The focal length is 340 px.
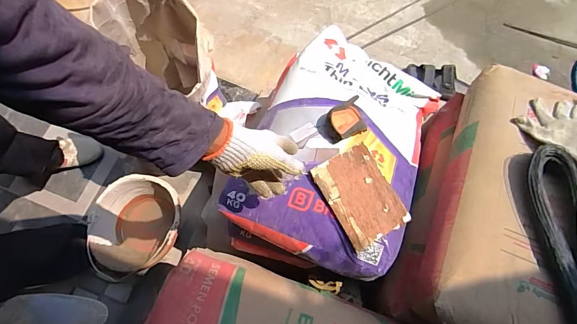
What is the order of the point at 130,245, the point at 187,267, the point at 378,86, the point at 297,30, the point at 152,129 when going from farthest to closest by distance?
1. the point at 297,30
2. the point at 130,245
3. the point at 378,86
4. the point at 187,267
5. the point at 152,129

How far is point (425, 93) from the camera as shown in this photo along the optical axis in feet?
2.555

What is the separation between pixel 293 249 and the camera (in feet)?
2.065

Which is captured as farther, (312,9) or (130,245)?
(312,9)

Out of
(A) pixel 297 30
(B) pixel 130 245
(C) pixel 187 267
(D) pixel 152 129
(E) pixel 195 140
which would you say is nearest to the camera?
(D) pixel 152 129

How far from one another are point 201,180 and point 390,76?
0.653m

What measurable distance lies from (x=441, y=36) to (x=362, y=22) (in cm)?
33.6

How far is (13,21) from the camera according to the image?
235 mm

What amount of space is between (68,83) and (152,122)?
0.080m

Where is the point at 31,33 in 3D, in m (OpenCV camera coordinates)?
(-0.190, -0.095, 0.247)

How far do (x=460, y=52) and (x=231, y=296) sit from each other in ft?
4.293

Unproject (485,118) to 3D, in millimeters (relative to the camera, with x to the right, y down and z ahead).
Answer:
(393, -86, 667)

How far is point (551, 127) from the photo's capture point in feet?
2.063

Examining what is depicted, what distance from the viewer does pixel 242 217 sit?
24.73 inches

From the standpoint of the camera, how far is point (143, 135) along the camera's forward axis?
0.342 m

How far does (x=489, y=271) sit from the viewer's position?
0.522 m

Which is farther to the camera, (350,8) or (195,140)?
(350,8)

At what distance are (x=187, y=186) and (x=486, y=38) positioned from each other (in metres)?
1.323

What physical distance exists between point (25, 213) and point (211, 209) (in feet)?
1.899

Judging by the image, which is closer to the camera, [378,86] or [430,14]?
[378,86]

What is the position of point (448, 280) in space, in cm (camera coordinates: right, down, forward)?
(25.1, 18.5, 52.4)

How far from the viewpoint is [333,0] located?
141.4 cm

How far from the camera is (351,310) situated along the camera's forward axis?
0.621m
